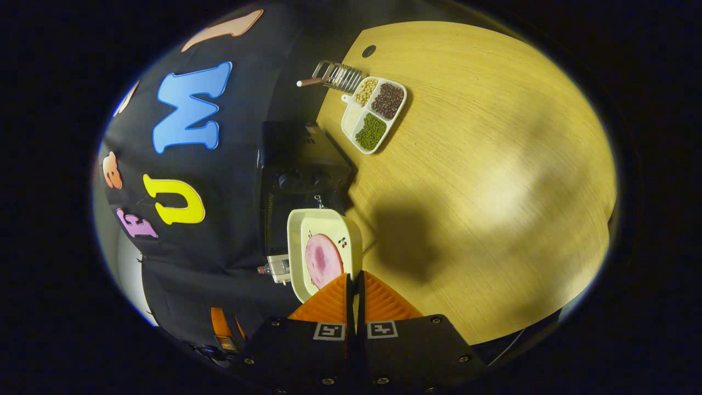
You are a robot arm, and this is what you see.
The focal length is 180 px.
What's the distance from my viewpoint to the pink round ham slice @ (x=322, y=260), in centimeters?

17.7 cm

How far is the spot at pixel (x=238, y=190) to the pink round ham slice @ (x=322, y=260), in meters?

0.619 m

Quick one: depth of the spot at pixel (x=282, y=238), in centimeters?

42.3 cm

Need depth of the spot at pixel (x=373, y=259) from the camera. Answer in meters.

0.335 m

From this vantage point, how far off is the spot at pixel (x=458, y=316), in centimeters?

16.2 cm

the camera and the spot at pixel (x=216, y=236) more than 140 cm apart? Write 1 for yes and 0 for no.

0

